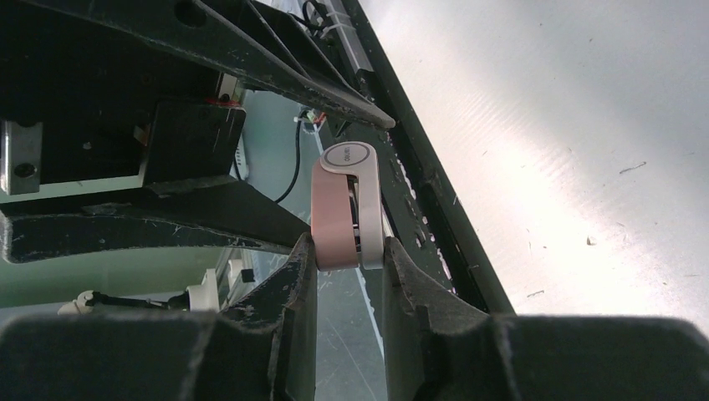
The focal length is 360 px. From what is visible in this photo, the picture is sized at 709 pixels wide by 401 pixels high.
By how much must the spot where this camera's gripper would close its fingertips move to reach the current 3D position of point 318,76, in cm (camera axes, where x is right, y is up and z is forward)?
(-1.4, 6.7, -0.6)

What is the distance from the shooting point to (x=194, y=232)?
149mm

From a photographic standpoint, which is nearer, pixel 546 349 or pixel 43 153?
pixel 546 349

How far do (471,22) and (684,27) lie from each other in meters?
0.14

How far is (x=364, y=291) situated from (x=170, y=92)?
0.984 feet

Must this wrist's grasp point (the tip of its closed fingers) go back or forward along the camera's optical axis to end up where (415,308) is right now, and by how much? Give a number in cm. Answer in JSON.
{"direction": "back", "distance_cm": 7.3}

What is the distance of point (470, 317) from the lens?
71 millimetres

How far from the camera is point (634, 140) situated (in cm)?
18.9

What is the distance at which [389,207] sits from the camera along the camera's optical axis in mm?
367

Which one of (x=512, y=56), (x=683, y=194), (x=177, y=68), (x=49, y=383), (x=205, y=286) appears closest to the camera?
(x=49, y=383)

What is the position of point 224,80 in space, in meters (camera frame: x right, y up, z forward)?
(-0.063, 0.057, 0.170)

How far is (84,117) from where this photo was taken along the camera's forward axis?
0.13 meters

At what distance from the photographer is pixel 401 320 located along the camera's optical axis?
0.266 feet

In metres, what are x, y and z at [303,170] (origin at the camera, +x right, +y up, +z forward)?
(-0.083, 0.046, 0.547)

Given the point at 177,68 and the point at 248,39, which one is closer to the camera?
the point at 248,39

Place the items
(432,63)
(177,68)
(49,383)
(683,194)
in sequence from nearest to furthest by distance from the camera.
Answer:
(49,383), (177,68), (683,194), (432,63)

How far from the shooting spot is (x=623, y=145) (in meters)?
0.19

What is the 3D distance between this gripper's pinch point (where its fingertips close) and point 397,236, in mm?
213

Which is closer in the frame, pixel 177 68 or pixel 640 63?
pixel 177 68

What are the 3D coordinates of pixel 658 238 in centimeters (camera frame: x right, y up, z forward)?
(15.2, -1.9, 17.9)

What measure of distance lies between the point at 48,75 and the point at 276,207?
0.10 metres

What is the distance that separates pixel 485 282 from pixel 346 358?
0.750ft

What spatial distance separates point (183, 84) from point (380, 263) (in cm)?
11.2

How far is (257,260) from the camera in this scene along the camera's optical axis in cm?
73.8

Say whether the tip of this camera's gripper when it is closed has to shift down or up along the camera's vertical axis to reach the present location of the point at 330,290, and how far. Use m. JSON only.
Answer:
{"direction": "down", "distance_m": 0.099}

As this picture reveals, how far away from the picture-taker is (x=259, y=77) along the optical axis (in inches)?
4.98

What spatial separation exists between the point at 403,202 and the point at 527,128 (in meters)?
0.14
